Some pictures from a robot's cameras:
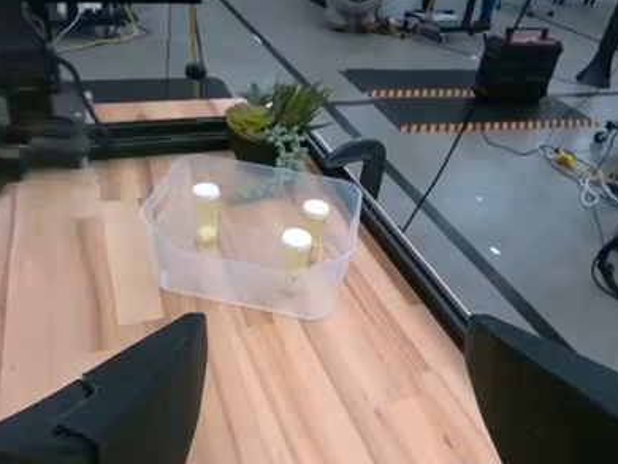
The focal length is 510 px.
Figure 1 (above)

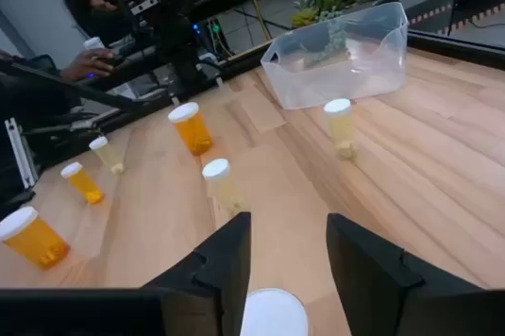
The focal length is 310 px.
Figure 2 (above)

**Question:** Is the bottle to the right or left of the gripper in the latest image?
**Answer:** right

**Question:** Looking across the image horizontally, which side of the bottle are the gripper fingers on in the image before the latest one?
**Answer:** right

